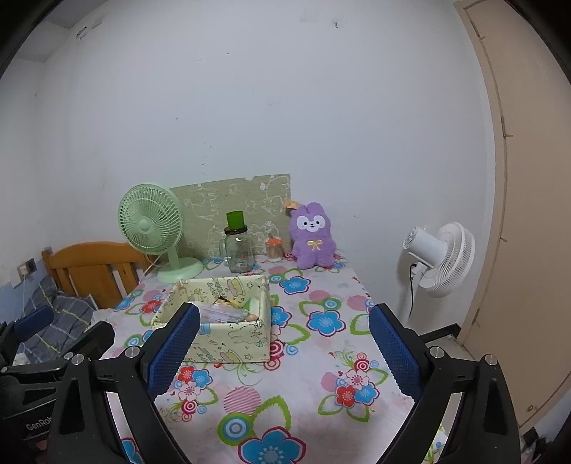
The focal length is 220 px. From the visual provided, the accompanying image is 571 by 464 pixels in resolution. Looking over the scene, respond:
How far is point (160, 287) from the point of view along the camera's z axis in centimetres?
61.1

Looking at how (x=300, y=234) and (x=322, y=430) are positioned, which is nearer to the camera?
(x=322, y=430)

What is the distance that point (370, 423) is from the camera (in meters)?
0.208

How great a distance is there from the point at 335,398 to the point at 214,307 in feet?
0.845

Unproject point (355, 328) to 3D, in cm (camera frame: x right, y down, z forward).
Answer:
(14.4, 16.9, 40.3)

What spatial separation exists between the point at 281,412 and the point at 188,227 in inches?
27.65

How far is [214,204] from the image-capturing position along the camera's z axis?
29.51 inches

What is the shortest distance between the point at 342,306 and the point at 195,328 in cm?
42.5

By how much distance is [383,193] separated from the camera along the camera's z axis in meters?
0.758

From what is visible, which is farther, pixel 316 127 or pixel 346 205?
pixel 346 205

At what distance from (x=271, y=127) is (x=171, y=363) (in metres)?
0.741

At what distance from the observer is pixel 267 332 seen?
0.342 m

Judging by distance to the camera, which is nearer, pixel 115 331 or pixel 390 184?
pixel 115 331

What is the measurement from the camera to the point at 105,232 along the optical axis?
29.40 inches

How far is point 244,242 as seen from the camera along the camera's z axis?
0.664 metres

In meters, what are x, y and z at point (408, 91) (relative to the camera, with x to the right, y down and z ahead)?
(0.500, -0.615, 0.615)

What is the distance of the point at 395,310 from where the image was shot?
3.103ft

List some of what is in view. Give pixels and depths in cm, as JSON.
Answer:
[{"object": "white floor fan", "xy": [441, 259], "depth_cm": 62.6}]
